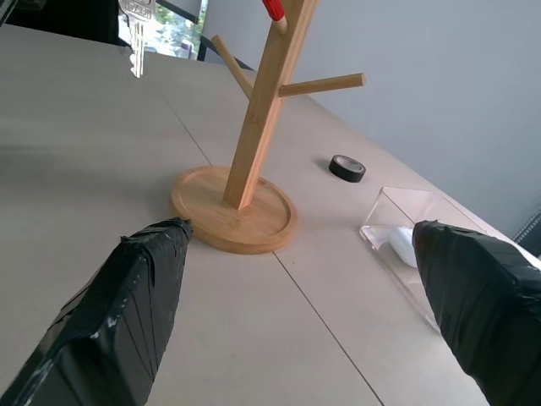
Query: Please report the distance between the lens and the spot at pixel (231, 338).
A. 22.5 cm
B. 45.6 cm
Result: A.
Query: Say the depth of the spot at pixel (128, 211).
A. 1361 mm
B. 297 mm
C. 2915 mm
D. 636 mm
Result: B.
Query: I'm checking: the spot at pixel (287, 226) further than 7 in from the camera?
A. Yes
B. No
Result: A.
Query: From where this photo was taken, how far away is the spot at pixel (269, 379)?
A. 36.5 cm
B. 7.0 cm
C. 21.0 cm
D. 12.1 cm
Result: C.
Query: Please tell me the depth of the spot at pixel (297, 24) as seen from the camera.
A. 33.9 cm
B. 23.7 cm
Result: B.
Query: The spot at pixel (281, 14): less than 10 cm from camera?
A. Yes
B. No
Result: B.
